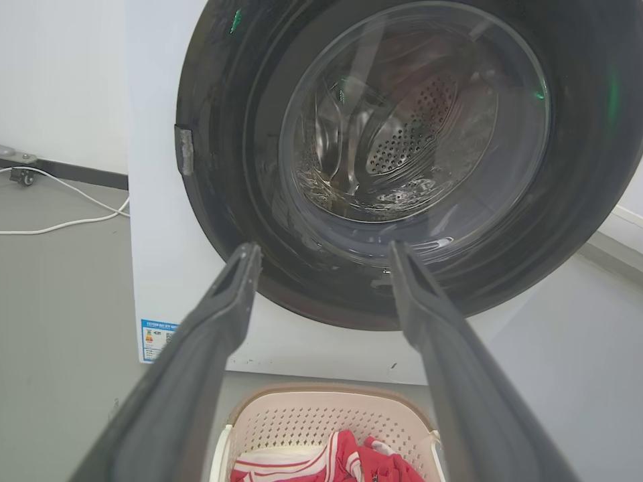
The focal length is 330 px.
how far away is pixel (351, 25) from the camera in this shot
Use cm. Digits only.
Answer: 29.6
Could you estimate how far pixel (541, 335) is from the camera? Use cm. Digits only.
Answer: 100.1
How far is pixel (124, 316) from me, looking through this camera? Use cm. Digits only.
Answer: 71.6
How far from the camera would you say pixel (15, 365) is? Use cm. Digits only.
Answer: 58.7
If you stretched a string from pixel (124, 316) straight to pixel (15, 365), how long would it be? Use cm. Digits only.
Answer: 19.2
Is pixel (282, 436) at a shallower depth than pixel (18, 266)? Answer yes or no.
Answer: yes
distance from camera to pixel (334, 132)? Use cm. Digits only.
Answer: 40.3
